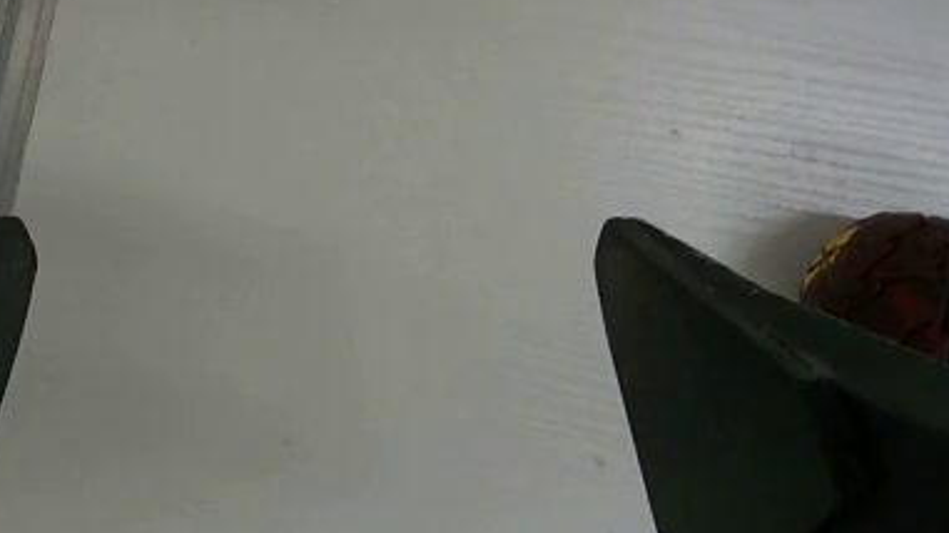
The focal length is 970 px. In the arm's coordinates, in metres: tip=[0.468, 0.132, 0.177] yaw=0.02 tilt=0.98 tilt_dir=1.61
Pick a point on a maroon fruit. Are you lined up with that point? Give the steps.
Maroon fruit: pixel (942, 287)
Spot straight below the gripper: (345, 236)
Error right in the image ≈ 0.155 m
Error up in the image ≈ -0.013 m
Image right, in the arm's axes = (cos(yaw), sin(yaw)) = (cos(0.02), sin(0.02)) = (1.000, 0.020)
Image up, in the arm's axes = (-sin(yaw), cos(yaw)) = (-0.020, 1.000)
Move = error right * image right + error up * image up = 0.155 * (1.000, 0.020) + (-0.013) * (-0.020, 1.000) = (0.155, -0.010) m
New position = tip + move = (0.468, 0.132) + (0.155, -0.010) = (0.623, 0.122) m
Length of the move = sqrt(0.155^2 + (-0.010)^2) = 0.155 m
Lined up (within 0.02 m)? 0.155 >= 0.02, so no
